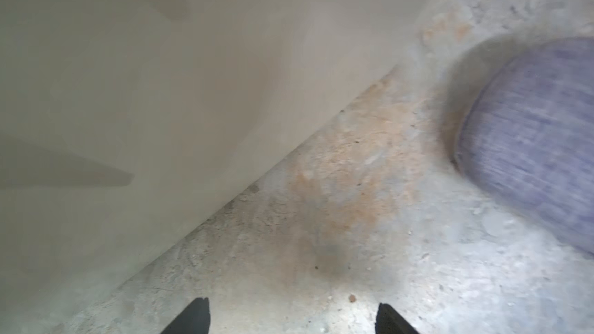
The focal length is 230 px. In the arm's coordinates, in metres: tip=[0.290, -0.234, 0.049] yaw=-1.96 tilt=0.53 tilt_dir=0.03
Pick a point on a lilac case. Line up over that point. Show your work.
Lilac case: pixel (552, 144)
Spot straight below the gripper: (309, 270)
Gap right in the picture ≈ 0.090 m
Gap up in the picture ≈ 0.061 m
Picture right, in the arm's axes = (cos(yaw), sin(yaw)) = (cos(-1.96), sin(-1.96)) = (-0.379, -0.925)
Picture up, in the arm's axes = (-sin(yaw), cos(yaw)) = (0.925, -0.379)
Move = gap right × picture right + gap up × picture up = 0.090 × (-0.379, -0.925) + 0.061 × (0.925, -0.379) = (0.022, -0.106) m
Target = tip + move = (0.290, -0.234) + (0.022, -0.106) = (0.312, -0.340) m
Distance to move = √(0.022² + (-0.106)²) = 0.108 m
Lined up before the move (within 0.02 m)? 0.108 ≥ 0.02, so no
